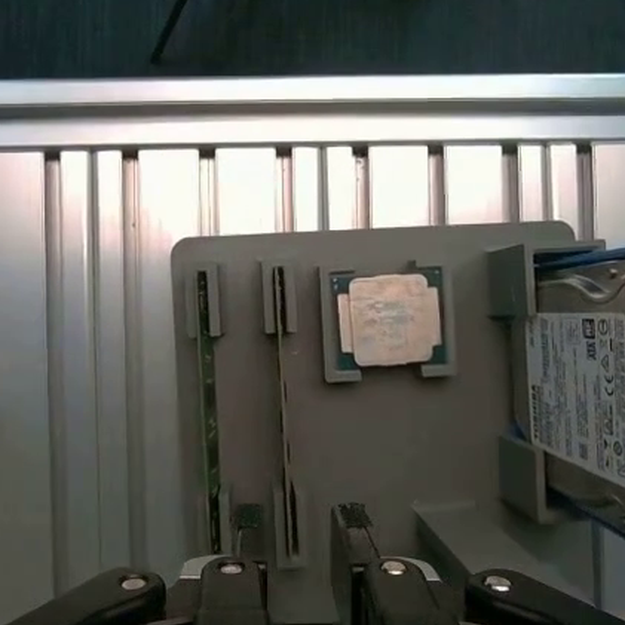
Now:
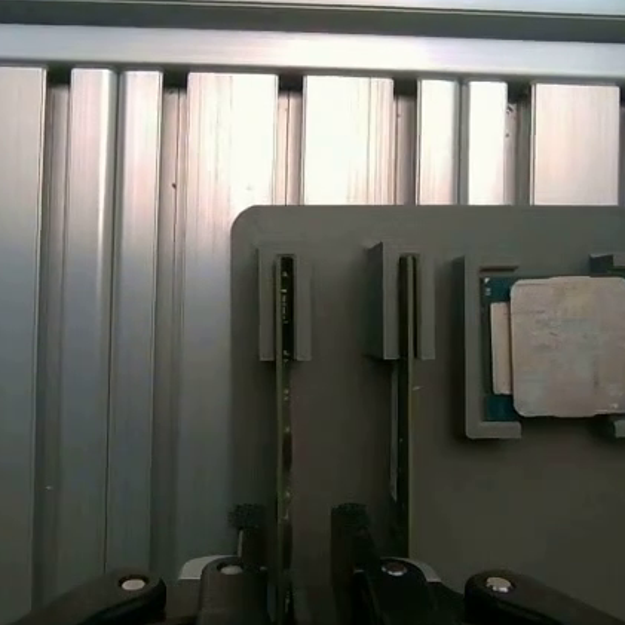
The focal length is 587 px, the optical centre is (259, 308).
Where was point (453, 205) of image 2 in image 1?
[314, 230]
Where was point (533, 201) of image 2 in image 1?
[372, 223]
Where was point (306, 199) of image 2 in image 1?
[221, 229]
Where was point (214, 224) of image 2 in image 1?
[160, 249]
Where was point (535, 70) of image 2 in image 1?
[368, 138]
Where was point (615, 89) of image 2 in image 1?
[424, 147]
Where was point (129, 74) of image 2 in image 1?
[99, 153]
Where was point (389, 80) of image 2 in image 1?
[273, 149]
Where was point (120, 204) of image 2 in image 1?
[97, 239]
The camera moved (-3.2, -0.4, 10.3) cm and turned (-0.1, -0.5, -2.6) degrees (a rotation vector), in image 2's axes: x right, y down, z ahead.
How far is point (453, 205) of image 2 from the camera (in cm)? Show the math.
Same point in image 1: (314, 230)
Lens distortion: small
Corrected for the turn = (314, 230) rotated by (0.1, 0.5, 2.6) degrees = (323, 232)
Parallax in x = 323 - 453 = -130 px
Pixels from centre = 323 - 259 = 64 px
Depth = (focal length * move right - pixels from centre * move ahead) / parallax = (587 * (-3.2) - 64 * 10.3) / (-130) = (-1878.4 - 659.2) / (-130) = -2537.6 / (-130) = 19.5 cm
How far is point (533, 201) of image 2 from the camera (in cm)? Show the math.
Same point in image 1: (372, 223)
Lens distortion: small
Corrected for the turn = (372, 223) rotated by (0.1, 0.5, 2.6) degrees = (381, 227)
Parallax in x = 381 - 533 = -152 px
Pixels from centre = 381 - 259 = 122 px
Depth = (focal length * move right - pixels from centre * move ahead) / parallax = (587 * (-3.2) - 122 * 10.3) / (-152) = (-1878.4 - 1256.6) / (-152) = -3135 / (-152) = 20.6 cm
